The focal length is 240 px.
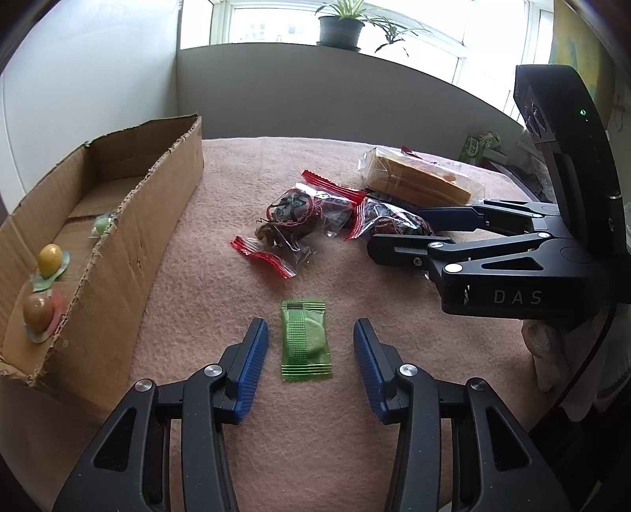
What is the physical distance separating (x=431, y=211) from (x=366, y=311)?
0.312 ft

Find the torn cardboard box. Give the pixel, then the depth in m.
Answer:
(130, 252), 0.095 m

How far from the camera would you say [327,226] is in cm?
17.0

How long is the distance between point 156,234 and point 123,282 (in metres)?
0.049

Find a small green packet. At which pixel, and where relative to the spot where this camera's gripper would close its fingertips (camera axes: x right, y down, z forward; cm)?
(305, 340), offset (-0.3, 0.5, -1.2)

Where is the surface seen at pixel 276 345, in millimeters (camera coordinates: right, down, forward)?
(-18, 43, 119)

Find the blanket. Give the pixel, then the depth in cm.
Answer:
(221, 221), 18.2 cm

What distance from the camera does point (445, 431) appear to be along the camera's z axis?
0.089 meters

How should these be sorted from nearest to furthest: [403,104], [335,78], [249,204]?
[249,204] → [335,78] → [403,104]

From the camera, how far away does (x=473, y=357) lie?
0.398ft

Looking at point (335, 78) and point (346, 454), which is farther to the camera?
point (335, 78)

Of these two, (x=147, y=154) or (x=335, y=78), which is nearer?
(x=147, y=154)

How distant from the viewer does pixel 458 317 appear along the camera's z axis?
0.469 feet

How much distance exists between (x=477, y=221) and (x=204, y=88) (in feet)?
2.577

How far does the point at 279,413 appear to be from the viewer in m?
0.094

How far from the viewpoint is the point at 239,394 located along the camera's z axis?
71 millimetres

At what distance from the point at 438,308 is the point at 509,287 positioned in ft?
0.286

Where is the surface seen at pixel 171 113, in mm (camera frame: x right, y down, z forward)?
(-415, -442, 532)

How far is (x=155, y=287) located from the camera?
5.10 inches

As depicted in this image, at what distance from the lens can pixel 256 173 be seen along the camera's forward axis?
238 millimetres
